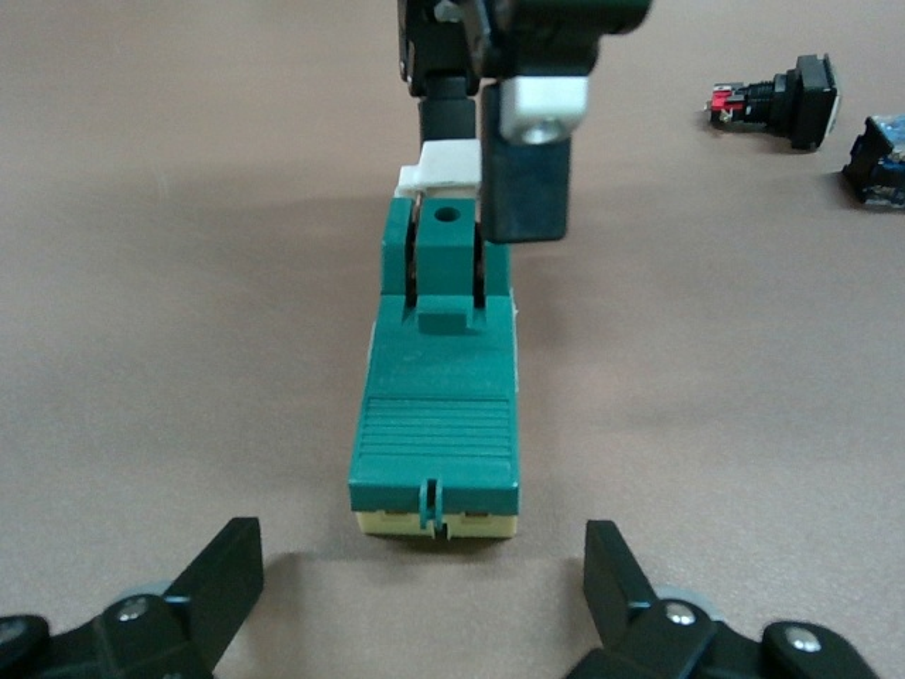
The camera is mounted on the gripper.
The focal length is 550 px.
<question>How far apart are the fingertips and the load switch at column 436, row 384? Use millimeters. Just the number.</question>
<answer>53</answer>
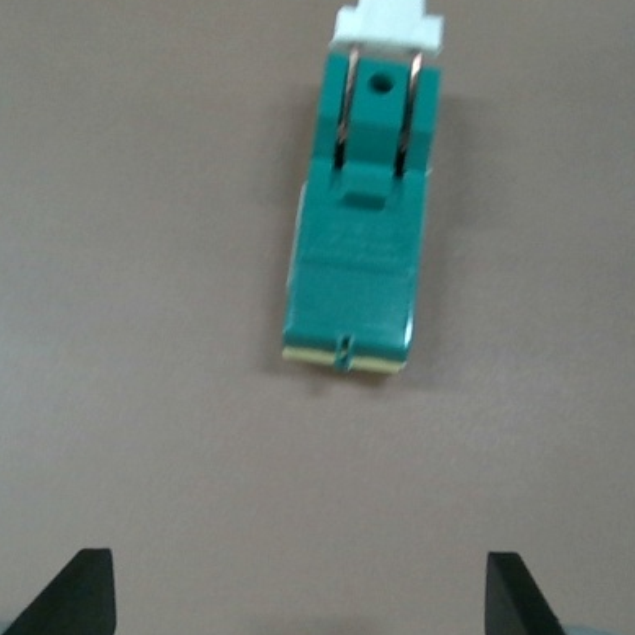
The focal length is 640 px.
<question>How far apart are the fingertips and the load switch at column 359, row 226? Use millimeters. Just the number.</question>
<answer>121</answer>
